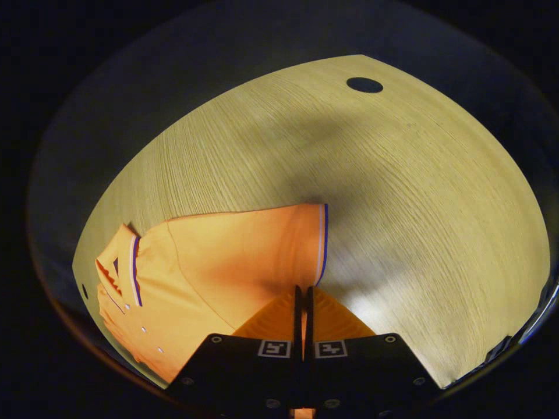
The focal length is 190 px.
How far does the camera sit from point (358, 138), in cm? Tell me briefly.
Around 16.8 cm.
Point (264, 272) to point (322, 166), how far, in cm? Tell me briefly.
12.0 cm or so.
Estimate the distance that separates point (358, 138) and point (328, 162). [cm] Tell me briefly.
Approximately 4.8 cm.
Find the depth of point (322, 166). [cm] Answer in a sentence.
The depth is 16.8 cm.
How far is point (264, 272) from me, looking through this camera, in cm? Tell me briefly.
Looks like 15.1 cm.
